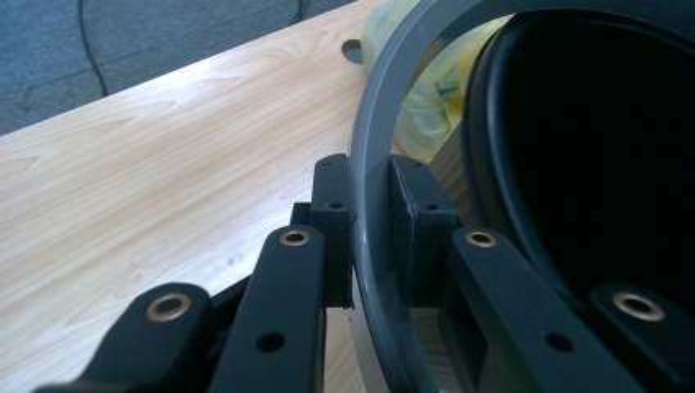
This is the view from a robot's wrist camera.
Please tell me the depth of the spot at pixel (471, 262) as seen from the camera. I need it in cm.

6.8 centimetres

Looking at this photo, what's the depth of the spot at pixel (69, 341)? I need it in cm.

29.8 centimetres

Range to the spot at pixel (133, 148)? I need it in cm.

38.1 centimetres

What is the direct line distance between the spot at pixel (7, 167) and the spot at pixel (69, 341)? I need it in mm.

185 millimetres

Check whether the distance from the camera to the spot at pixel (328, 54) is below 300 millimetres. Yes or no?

no

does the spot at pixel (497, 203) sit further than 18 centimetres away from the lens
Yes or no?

no

